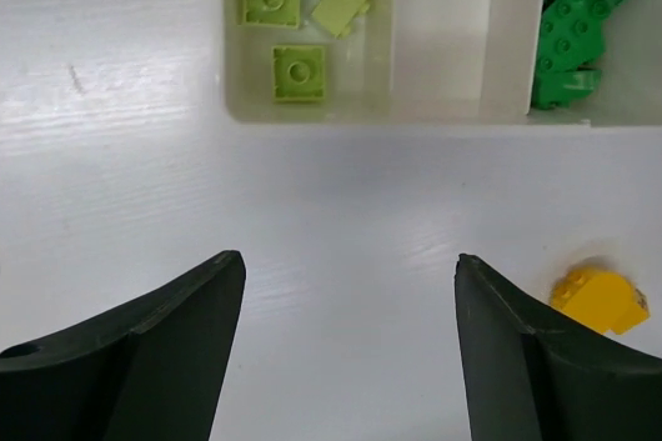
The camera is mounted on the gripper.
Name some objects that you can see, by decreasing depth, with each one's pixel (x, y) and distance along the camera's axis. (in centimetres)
1. yellow toy brick: [601, 300], 38.4 cm
2. lime green toy brick: [551, 91], 32.6 cm
3. lime green toy brick: [299, 70], 29.8 cm

